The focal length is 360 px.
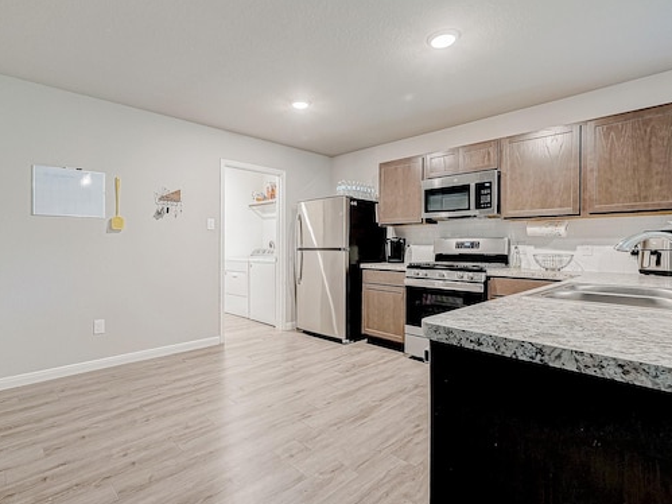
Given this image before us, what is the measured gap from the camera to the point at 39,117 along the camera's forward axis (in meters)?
2.76

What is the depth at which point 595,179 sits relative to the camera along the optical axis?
284 cm

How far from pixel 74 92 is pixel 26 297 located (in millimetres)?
1777

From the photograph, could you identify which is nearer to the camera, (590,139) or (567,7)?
(567,7)

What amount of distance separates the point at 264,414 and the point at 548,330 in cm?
201

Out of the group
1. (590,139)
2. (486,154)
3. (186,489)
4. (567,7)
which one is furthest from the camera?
(486,154)

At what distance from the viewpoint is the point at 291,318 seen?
4.78m

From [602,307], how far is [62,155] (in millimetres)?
3748

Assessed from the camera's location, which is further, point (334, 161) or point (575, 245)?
point (334, 161)

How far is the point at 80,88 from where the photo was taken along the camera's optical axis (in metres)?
2.83

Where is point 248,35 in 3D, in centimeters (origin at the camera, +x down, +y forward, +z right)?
(-136, 215, -56)

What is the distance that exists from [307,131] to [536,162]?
2334 millimetres

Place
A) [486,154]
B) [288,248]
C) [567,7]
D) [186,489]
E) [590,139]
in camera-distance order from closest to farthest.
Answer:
[186,489]
[567,7]
[590,139]
[486,154]
[288,248]

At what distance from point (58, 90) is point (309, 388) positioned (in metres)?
3.25

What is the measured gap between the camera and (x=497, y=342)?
2.54ft

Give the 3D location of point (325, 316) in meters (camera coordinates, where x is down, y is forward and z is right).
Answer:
(0.76, 4.29, -0.15)

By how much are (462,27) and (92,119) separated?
10.2 ft

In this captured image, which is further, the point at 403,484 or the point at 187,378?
the point at 187,378

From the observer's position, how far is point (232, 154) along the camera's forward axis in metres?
4.05

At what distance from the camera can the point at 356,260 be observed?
13.8 feet

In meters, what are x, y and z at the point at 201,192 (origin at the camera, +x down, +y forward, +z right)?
(-0.66, 3.77, -1.48)

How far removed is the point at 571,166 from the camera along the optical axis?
9.67 feet

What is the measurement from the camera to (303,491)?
1673mm
